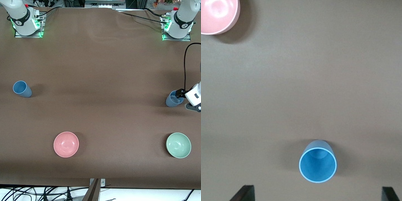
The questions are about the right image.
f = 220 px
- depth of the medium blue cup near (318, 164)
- Approx. 20.7 inches.
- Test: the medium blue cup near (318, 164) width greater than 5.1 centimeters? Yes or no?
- Yes.
